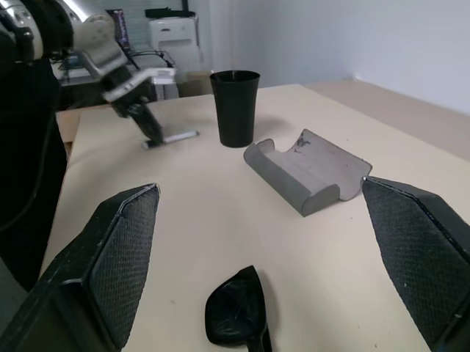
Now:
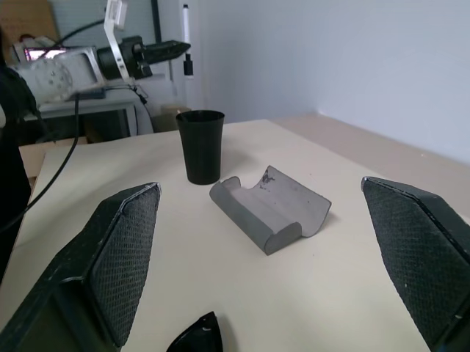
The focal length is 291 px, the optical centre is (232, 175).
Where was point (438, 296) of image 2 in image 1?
on the gripper
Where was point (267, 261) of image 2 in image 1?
[304, 222]
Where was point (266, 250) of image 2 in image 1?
[303, 212]
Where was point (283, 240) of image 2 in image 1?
[320, 202]
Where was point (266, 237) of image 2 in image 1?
[304, 199]
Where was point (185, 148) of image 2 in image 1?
[219, 109]
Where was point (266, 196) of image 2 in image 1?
[301, 160]
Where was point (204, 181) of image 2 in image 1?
[237, 144]
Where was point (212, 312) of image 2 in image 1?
[252, 266]
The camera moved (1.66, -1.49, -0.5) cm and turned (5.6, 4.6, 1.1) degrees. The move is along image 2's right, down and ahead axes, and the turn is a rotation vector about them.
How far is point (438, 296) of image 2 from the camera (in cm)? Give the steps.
In image 1: it moves with the camera, so can't triangulate
Depth ≈ 6.5 cm
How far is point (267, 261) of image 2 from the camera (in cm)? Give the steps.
In image 1: (304, 222)
Lens distortion: small
Corrected for the turn = (304, 222) rotated by (-5.6, -4.6, -1.1) degrees = (282, 250)
Parallax in x = 282 - 267 = 15 px
Pixels from centre = 282 - 232 = 50 px
Depth = (focal length × move right - pixels from centre × move ahead) / parallax = (291 × 1.66 - 50 × (-0.5)) / 15 = (483.06 - (-25)) / 15 = 508.06 / 15 = 33.9 cm
